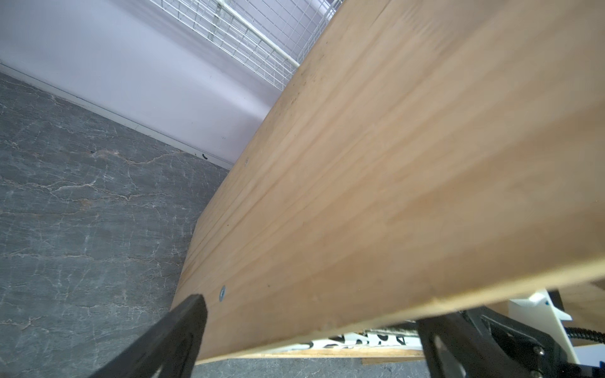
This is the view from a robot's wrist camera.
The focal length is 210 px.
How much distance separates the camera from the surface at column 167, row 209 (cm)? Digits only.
36.0

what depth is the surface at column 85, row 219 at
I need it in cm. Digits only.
28.8

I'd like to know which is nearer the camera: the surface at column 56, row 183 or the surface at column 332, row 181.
surface at column 332, row 181

